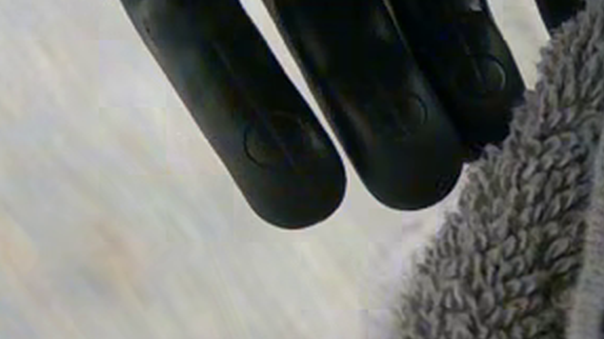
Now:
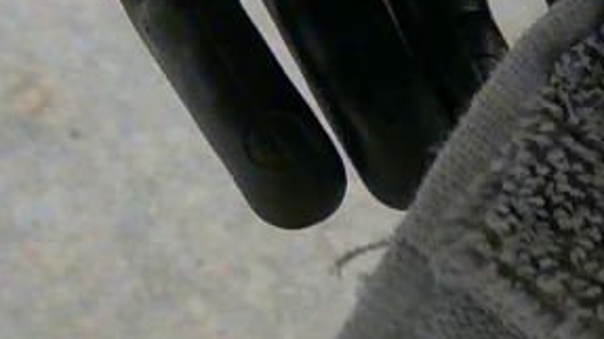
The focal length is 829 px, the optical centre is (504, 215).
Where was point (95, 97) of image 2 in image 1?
[170, 258]
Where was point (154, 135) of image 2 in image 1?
[221, 306]
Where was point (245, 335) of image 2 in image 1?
out of view
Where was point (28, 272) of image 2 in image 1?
out of view
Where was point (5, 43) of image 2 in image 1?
[95, 190]
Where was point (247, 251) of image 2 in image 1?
out of view
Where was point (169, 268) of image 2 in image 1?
out of view
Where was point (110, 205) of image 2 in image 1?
out of view
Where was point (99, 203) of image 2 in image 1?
out of view
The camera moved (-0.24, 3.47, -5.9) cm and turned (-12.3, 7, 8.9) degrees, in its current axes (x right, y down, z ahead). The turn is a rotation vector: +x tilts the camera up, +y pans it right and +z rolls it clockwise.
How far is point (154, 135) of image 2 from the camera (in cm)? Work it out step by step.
Same point in image 1: (221, 306)
Lens distortion: small
Corrected for the turn = (221, 306) rotated by (12.3, -7, -8.9) degrees = (109, 181)
Shift in y = 181 - 135 = 46 px
Pixels from centre = 181 - 215 = -34 px
Depth = (focal length * move down - pixels from centre * move ahead) / shift = (829 * 3.47 - (-34) * (-5.9)) / 46 = (2876.63 - 200.6) / 46 = 2676.03 / 46 = 58.2 cm
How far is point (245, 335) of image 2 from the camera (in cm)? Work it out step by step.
Same point in image 1: out of view, so can't triangulate
Estimated depth: about 61.7 cm
